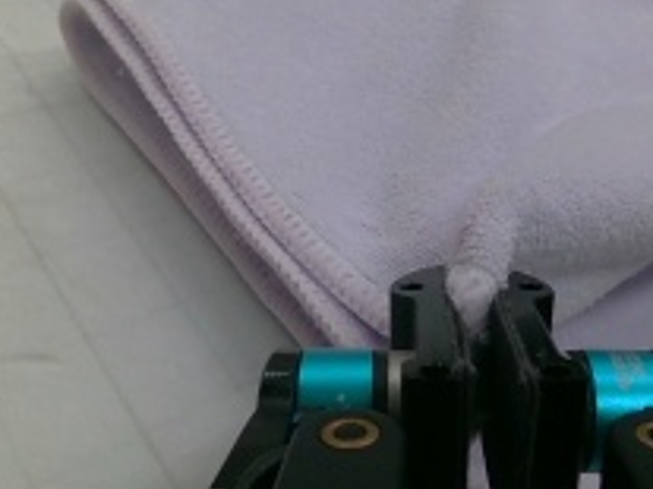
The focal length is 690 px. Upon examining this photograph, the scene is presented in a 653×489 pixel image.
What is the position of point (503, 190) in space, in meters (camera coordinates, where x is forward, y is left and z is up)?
(0.140, -0.037, 0.011)

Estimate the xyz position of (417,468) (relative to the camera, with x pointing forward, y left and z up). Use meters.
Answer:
(0.079, -0.011, -0.027)

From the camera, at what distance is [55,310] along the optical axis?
14.6cm

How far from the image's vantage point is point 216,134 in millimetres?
150

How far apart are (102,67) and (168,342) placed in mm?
78

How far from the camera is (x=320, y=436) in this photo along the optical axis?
70 mm

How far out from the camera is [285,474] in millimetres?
63

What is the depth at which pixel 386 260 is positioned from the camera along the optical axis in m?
0.149

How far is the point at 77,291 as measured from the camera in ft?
0.493

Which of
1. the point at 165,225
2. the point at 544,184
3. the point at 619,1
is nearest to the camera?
the point at 544,184

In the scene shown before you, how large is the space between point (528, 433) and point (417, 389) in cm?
1.4

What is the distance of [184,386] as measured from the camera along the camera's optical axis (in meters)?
0.139

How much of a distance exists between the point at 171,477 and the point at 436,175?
0.314 ft

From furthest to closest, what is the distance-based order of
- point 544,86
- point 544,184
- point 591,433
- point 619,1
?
point 619,1
point 544,86
point 544,184
point 591,433

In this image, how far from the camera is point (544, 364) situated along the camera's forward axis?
77 mm

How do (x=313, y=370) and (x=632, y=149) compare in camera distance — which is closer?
(x=313, y=370)

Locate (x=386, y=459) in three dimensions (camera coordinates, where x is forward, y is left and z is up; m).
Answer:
(0.066, -0.006, -0.021)

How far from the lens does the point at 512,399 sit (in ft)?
0.265

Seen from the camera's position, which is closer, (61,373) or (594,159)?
(61,373)

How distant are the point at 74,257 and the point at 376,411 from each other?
4.05 inches

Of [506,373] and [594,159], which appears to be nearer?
[506,373]

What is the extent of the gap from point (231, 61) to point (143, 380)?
0.304 ft

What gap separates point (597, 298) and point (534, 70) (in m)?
0.078
